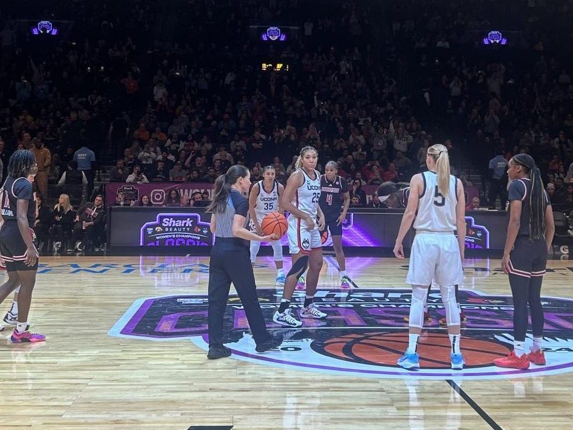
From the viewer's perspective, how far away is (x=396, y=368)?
18.9 ft

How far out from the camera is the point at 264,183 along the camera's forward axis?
9979 mm

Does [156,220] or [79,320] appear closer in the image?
[79,320]

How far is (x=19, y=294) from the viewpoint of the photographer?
6.40 metres

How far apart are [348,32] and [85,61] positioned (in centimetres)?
949

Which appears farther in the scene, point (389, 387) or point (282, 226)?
point (282, 226)

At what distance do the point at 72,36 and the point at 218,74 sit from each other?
621 centimetres

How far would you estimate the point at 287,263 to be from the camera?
1319 centimetres

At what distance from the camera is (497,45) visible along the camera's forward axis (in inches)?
969

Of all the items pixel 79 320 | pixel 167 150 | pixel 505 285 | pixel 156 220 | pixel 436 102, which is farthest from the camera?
pixel 436 102

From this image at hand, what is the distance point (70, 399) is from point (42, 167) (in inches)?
482

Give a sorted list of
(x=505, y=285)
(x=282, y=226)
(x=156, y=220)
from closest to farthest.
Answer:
(x=282, y=226)
(x=505, y=285)
(x=156, y=220)

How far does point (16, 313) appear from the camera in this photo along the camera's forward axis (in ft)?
24.5

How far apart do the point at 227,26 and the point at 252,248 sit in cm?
1487

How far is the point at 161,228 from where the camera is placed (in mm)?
14820

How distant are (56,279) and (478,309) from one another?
670cm

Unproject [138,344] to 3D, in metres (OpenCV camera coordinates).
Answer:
(-1.50, 1.31, 6.60)

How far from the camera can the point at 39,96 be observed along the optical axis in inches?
792

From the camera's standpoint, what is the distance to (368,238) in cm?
1515

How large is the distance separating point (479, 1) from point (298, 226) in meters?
21.5

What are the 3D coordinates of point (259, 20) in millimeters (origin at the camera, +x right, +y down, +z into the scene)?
(-1028, -7387, 24871)

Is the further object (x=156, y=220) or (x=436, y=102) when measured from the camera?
(x=436, y=102)

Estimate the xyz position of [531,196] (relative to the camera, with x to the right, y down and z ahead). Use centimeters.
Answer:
(216, -16, 584)
